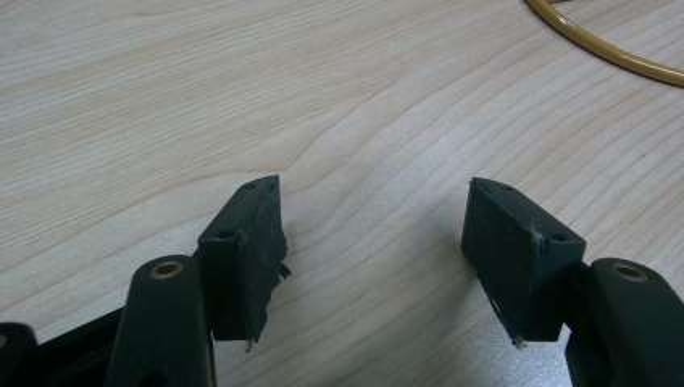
(1) The spot at pixel column 242, row 302 is how far from the spot at pixel column 58, row 23? Measure in millimetres.
Solution: About 166 mm, straight-line.
(2) What distance is there between the spot at pixel column 341, row 363 and the spot at pixel column 62, row 170? Measure in millimetres.
Solution: Somewhere around 111 mm.
(3) the spot at pixel column 58, row 23 further from lens than the spot at pixel column 342, row 145
Solution: Yes.
